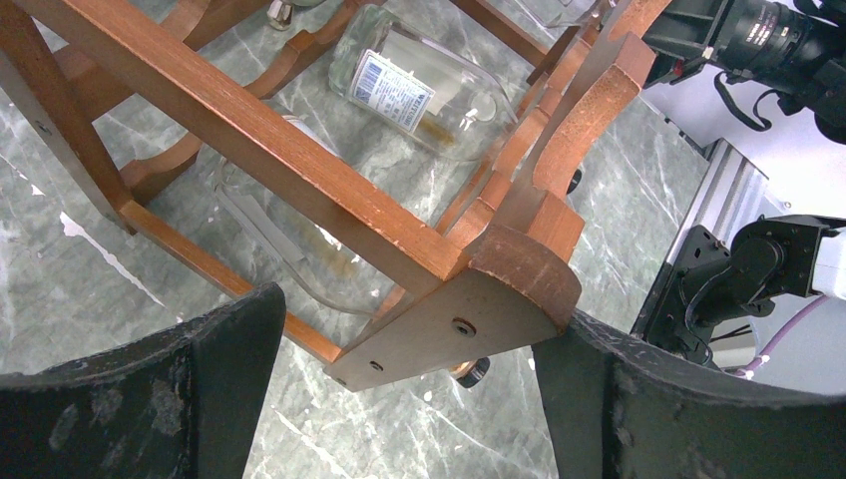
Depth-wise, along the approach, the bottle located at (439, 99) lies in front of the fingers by 262 mm.
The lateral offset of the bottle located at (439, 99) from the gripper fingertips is 19 mm right.
